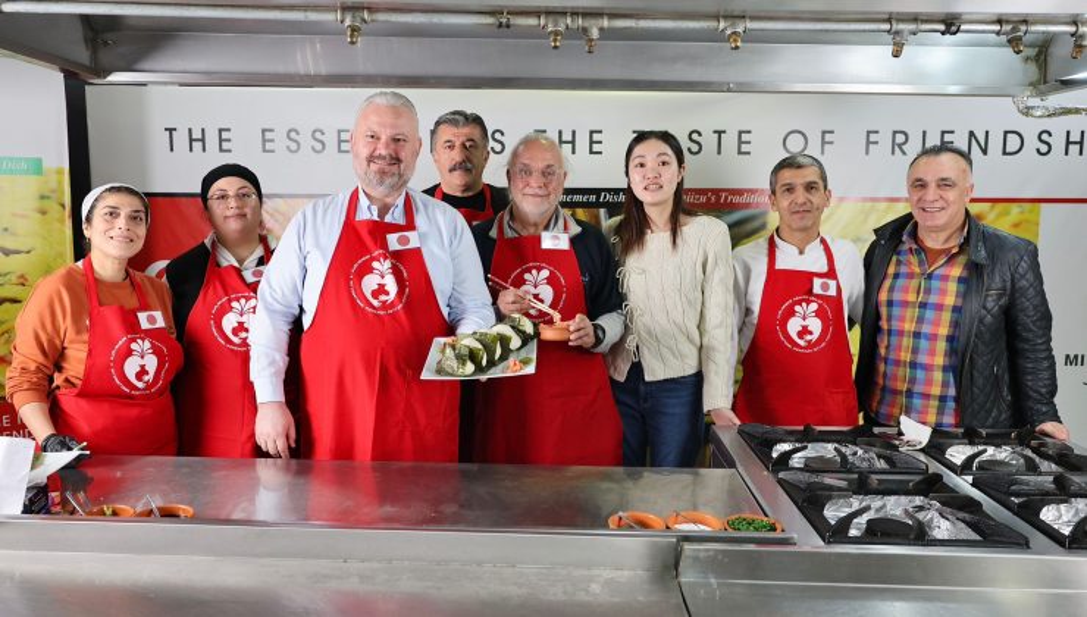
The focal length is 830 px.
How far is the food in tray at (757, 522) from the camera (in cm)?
145.7
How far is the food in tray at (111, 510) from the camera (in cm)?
154.9
